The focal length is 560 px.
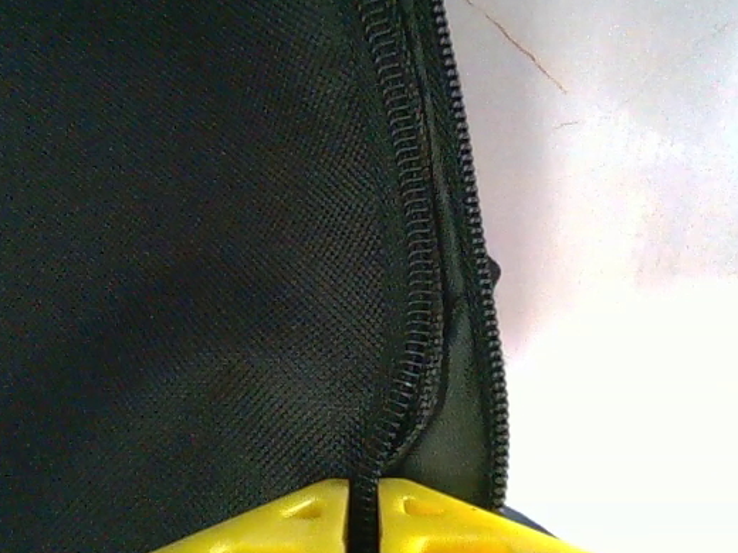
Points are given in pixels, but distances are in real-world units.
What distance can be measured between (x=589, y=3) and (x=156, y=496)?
18.1 centimetres

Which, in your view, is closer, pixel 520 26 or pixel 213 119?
pixel 213 119

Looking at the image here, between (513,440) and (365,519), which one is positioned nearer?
(365,519)

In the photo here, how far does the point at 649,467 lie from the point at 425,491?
0.411 feet

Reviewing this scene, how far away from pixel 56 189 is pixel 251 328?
0.238 ft

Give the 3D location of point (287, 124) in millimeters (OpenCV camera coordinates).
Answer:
(-17, -31, 116)

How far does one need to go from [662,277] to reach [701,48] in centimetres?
7.0

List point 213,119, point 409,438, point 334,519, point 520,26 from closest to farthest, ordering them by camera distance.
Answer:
1. point 334,519
2. point 409,438
3. point 213,119
4. point 520,26

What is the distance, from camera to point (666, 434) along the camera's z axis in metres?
0.175

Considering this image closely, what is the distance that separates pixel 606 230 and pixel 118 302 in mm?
141

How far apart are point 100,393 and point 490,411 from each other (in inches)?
3.91

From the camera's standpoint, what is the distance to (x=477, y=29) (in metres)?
0.167

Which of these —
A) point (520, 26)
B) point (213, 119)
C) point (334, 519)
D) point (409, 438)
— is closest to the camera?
point (334, 519)

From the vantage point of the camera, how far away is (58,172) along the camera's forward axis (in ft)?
0.477

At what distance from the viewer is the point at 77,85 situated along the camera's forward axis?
0.141m

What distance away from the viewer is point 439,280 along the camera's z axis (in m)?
0.097

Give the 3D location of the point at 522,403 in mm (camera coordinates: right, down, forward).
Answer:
(47, 39, 171)

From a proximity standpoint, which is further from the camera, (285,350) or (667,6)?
(667,6)

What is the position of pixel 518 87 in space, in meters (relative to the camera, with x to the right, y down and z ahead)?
(0.044, -0.056, 0.168)

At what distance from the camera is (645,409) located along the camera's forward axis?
0.174m

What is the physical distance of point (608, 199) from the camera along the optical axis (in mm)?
171

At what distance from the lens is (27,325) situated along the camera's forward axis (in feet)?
0.488

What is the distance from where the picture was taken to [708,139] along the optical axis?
0.569 feet
